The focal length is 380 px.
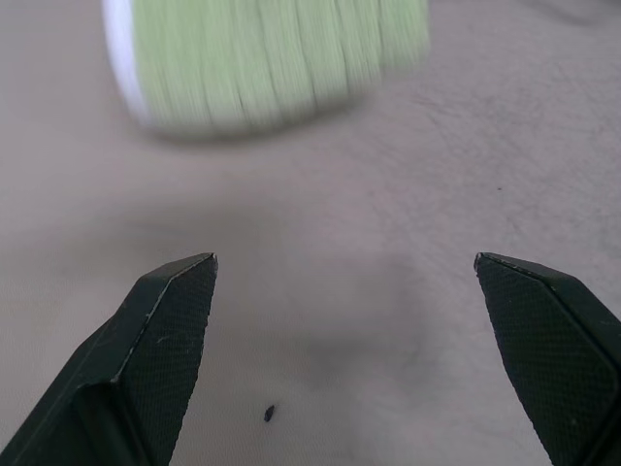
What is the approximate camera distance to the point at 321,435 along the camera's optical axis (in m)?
0.116

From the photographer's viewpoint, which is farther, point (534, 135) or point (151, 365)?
point (534, 135)

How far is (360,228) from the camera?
0.156 metres

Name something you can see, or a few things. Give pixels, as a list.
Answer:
- towel (263,58)

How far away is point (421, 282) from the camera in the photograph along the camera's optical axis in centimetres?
14.4

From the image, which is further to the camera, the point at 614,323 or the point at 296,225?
the point at 296,225

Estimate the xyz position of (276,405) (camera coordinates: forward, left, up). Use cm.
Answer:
(12.0, 1.1, -5.4)

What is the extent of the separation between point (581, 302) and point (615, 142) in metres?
0.161

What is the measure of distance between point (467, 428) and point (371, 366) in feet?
0.110

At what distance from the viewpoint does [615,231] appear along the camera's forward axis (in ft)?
0.514

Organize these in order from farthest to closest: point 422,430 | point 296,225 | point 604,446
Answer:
point 296,225 > point 422,430 > point 604,446

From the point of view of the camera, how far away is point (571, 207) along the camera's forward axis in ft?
0.536

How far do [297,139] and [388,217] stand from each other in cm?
5.7

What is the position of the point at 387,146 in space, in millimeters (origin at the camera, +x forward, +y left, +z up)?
(179, -36, 41)

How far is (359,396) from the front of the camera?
0.121 meters

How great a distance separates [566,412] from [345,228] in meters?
0.100

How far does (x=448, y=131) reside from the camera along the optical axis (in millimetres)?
187

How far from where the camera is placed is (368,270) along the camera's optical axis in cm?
14.5
